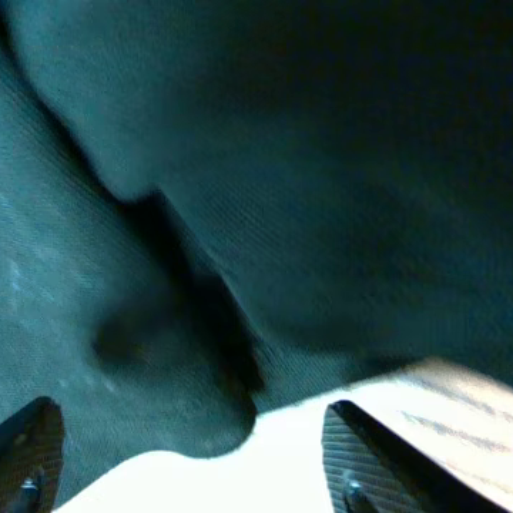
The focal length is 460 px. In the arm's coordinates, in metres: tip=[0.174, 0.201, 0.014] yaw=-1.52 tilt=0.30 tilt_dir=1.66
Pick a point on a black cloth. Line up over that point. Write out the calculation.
Black cloth: pixel (168, 198)
Spot straight below the gripper: (212, 373)
Error right in the picture ~ -0.012 m
Error up in the picture ~ 0.041 m
Picture right, in the arm's axes = (cos(yaw), sin(yaw)) = (cos(-1.52), sin(-1.52)) = (0.051, -0.999)
Picture up, in the arm's axes = (-sin(yaw), cos(yaw)) = (0.999, 0.051)
Move = error right * picture right + error up * picture up = -0.012 * (0.051, -0.999) + 0.041 * (0.999, 0.051) = (0.040, 0.014) m
Target = tip + move = (0.174, 0.201) + (0.040, 0.014) = (0.214, 0.215) m
Length of the move = sqrt(0.040**2 + 0.014**2) = 0.042 m
Lined up to begin with (within 0.02 m)? 0.042 >= 0.02, so no
